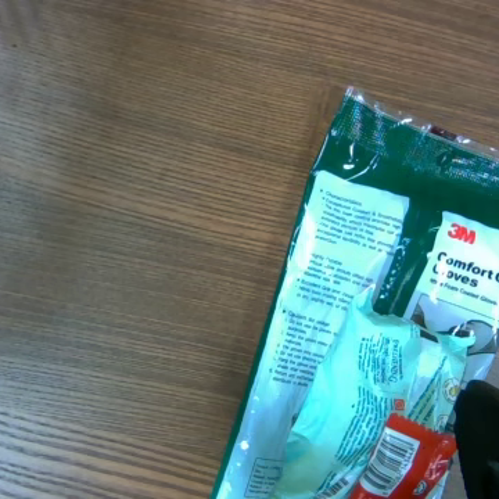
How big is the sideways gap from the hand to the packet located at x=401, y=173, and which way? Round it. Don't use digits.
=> Right by ten centimetres.
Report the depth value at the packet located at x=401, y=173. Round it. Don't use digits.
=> Twenty-four centimetres.
